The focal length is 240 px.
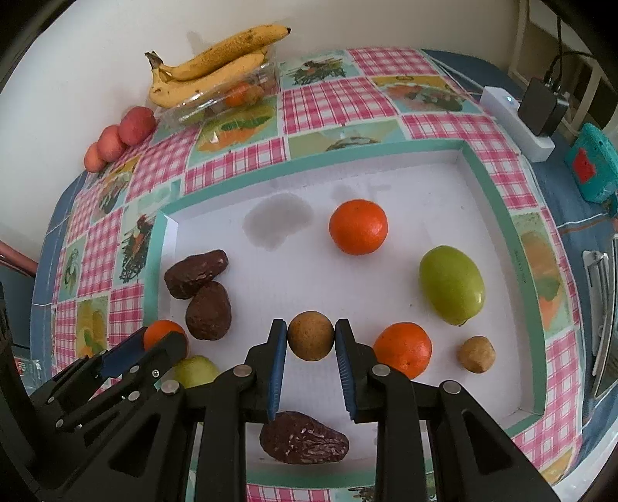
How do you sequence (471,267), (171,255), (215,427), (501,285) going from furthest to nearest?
1. (171,255)
2. (501,285)
3. (471,267)
4. (215,427)

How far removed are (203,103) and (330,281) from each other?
0.892ft

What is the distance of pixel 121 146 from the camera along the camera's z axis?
0.32 m

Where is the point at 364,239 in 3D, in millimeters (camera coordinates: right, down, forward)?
(35, -16, 143)

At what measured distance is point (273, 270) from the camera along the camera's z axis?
17.6 cm

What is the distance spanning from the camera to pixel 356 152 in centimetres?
16.7

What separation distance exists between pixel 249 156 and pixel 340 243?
0.14 metres

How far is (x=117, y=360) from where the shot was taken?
0.385 feet

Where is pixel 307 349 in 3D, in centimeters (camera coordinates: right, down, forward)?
(0.0, 4.0, 11.0)

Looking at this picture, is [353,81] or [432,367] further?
[353,81]

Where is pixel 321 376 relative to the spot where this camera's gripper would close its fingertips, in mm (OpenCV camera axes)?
(8, 37, 16)

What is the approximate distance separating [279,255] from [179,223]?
0.12 metres

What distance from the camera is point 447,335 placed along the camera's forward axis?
0.14 metres

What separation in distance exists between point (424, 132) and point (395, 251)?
0.13m

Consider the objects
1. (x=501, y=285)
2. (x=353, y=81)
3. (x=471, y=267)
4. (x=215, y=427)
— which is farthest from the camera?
(x=353, y=81)

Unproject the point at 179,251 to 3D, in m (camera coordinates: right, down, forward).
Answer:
(-0.123, -0.013, 0.203)

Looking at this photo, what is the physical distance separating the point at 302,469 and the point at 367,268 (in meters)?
0.16

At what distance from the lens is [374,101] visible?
20.9 cm

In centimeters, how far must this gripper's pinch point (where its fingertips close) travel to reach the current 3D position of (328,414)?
6.5

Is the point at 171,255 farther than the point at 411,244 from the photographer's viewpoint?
Yes

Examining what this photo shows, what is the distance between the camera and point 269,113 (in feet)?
0.78

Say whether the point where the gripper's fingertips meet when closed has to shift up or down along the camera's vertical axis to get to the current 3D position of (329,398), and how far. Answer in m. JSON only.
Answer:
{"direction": "down", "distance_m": 0.051}

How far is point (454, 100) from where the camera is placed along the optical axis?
0.19 m

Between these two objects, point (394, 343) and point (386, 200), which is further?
point (386, 200)

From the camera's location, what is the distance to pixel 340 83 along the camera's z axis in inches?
9.65

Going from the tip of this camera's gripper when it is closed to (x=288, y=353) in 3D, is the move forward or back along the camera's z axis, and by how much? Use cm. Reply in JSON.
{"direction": "forward", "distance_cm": 2.5}

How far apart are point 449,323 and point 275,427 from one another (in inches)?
4.81
